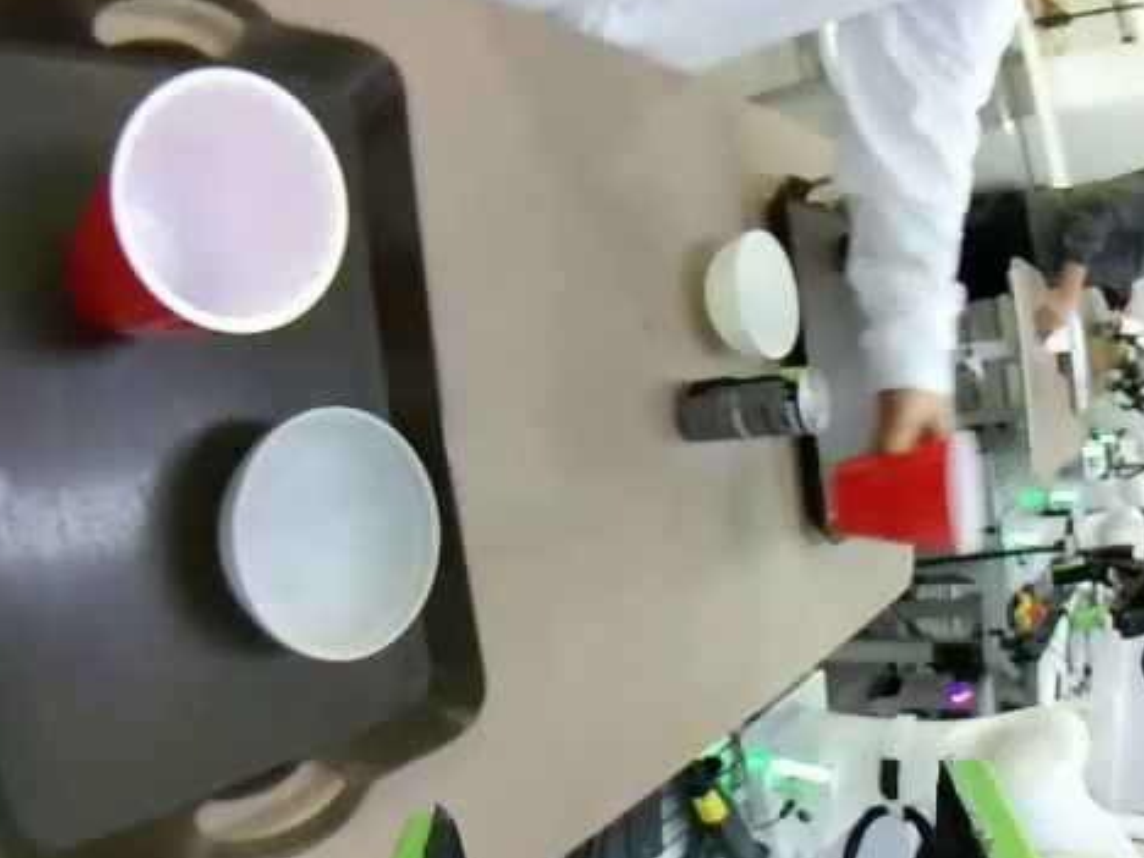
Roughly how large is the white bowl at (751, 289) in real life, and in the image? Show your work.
Actual span ≈ 10.9 cm
Edges: (751, 231), (751, 355)
Span in pixels = 355 − 231 = 124 px
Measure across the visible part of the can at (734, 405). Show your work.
Actual span ≈ 11.7 cm
Edges: (677, 407), (826, 402)
Span in pixels = √((826 − 677)² + (407 − 402)²) = 149 px
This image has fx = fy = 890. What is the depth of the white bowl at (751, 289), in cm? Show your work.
Distance from the camera = focal length × actual span / span in pixels = 890 × 10.9 / 124 = 78.2 cm
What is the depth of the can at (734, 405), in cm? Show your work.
Distance from the camera = focal length × actual span / span in pixels = 890 × 11.7 / 149 = 69.9 cm
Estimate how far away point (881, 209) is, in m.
0.74
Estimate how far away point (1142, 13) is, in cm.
388.8
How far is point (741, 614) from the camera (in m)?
0.79
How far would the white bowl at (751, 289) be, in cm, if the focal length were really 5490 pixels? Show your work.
Distance from the camera = focal length × actual span / span in pixels = 5490 × 10.9 / 124 = 482.6 cm
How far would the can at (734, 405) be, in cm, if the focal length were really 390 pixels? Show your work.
Distance from the camera = focal length × actual span / span in pixels = 390 × 11.7 / 149 = 30.6 cm
